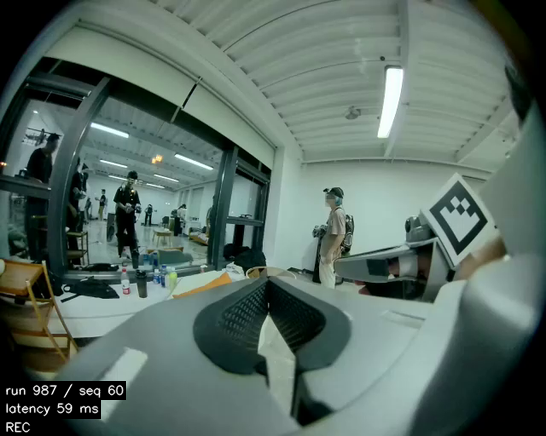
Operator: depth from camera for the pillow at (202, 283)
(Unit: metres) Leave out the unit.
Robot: 0.89
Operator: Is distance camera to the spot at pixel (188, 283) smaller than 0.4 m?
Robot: no
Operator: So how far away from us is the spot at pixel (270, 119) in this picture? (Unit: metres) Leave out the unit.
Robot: 1.68
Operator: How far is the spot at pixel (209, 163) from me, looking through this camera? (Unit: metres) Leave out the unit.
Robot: 3.54
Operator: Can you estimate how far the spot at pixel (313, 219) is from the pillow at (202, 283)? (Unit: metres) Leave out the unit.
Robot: 2.48
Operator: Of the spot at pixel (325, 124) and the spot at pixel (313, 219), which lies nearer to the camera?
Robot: spot at pixel (325, 124)
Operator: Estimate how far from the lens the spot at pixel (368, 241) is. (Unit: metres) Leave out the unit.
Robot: 2.22
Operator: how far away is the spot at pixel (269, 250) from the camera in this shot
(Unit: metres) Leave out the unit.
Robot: 2.17
